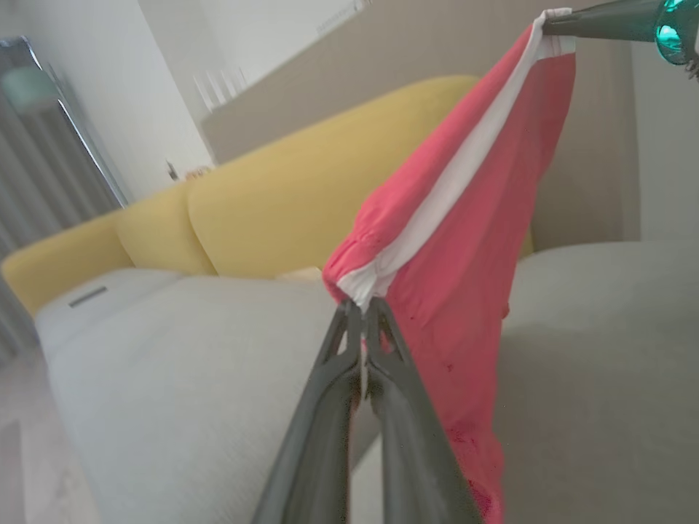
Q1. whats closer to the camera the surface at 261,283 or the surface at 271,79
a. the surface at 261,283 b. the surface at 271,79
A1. a. the surface at 261,283

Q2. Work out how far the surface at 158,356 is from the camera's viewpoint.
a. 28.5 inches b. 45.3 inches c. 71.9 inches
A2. a. 28.5 inches

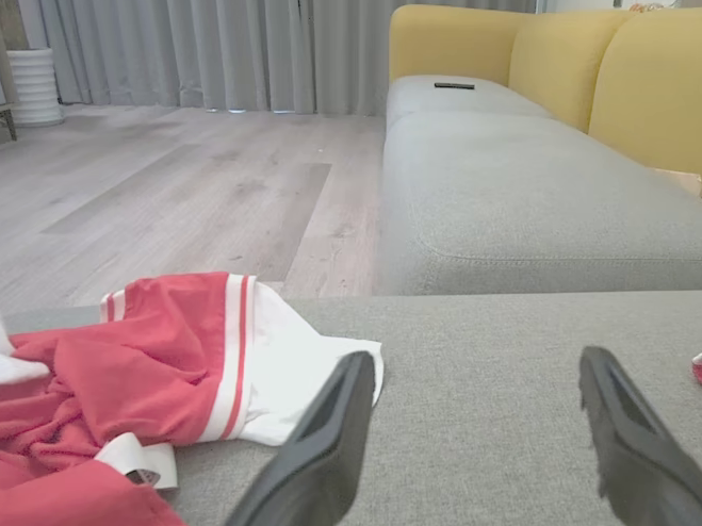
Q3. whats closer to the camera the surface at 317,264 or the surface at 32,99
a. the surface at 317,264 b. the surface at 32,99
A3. a. the surface at 317,264

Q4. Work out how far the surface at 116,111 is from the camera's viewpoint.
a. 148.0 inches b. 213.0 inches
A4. a. 148.0 inches

